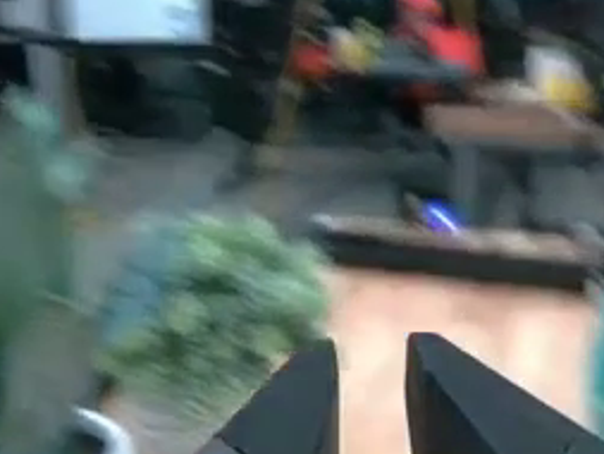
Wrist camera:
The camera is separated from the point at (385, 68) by 3.62 m.
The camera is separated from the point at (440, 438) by 0.09 m.
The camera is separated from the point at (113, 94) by 4.05 m.
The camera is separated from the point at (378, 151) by 3.78 m.
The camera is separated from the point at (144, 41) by 3.94 m.
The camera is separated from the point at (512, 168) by 2.39 m.
